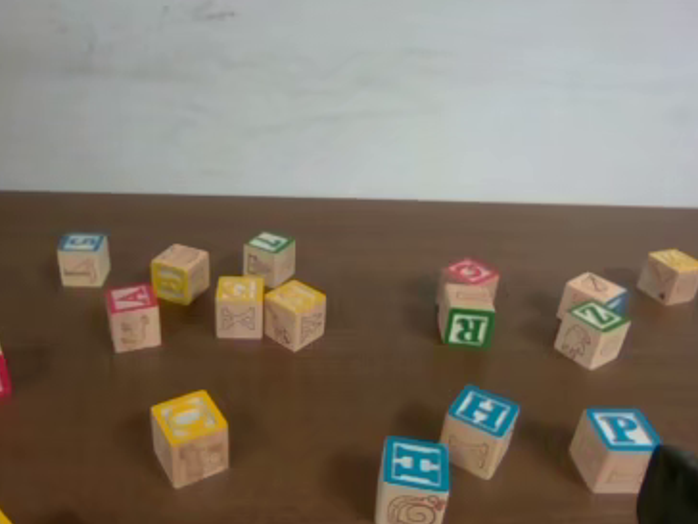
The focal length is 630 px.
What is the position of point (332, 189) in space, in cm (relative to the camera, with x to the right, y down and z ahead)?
(-1.8, -7.3, 62.8)

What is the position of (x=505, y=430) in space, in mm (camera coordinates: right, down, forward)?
(77, 84, 315)

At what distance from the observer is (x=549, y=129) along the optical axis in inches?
24.58

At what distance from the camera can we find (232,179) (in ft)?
2.000

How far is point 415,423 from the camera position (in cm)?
35.8

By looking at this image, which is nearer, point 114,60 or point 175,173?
point 114,60

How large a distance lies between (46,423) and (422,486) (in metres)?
0.205

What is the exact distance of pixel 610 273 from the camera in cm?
53.9

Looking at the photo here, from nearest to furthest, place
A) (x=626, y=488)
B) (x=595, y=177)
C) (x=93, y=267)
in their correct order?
(x=626, y=488) → (x=93, y=267) → (x=595, y=177)

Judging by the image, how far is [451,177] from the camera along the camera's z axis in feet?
2.088

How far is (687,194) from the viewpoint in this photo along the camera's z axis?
26.70 inches

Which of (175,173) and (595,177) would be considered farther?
(595,177)

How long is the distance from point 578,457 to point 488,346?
10.4cm

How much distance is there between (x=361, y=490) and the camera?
31.2 cm

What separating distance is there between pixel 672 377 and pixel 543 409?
4.03 inches

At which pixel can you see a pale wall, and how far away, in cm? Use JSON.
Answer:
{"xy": [296, 45], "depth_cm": 55.6}

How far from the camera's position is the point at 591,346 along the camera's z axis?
413 millimetres

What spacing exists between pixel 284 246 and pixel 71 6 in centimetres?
28.5
